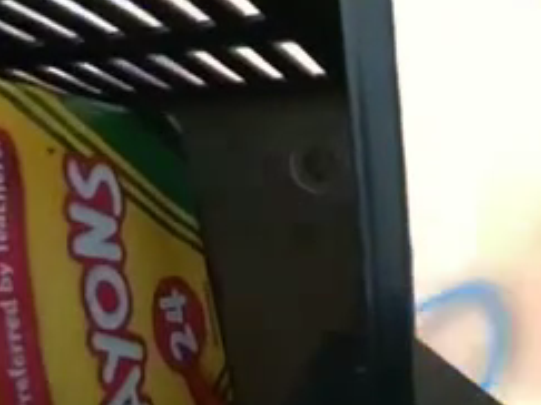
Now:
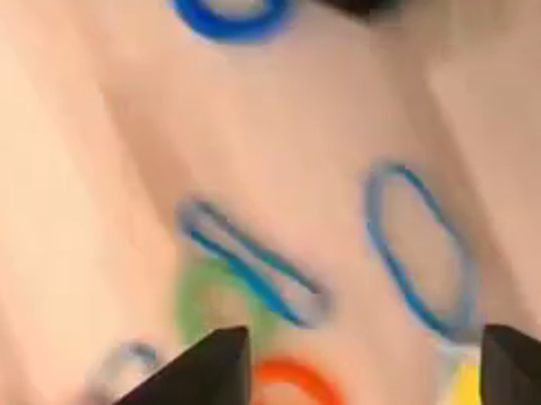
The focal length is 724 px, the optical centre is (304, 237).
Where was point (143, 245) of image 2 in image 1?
[530, 119]
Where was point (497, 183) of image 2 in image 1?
out of view
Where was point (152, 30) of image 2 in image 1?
out of view
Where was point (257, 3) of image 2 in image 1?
out of view
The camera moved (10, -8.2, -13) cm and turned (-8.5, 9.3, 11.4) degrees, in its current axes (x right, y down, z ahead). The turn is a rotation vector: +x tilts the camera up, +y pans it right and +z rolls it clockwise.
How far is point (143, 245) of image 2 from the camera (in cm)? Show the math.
Same point in image 1: (530, 119)
Lens distortion: small
Corrected for the turn = (530, 119) rotated by (8.5, -9.3, -11.4) degrees = (375, -20)
Disparity in y = -20 - 245 = -265 px
Pixels from centre = -20 - 237 = -257 px
Depth = (focal length · move down - pixels from centre · move ahead) / disparity = (724 · (-8.2) - (-257) · (-13)) / (-265) = (-5936.8 - 3341) / (-265) = -9277.8 / (-265) = 35.0 cm
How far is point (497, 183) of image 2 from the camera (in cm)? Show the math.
Same point in image 1: out of view, so can't triangulate
Estimated depth ≈ 29.7 cm
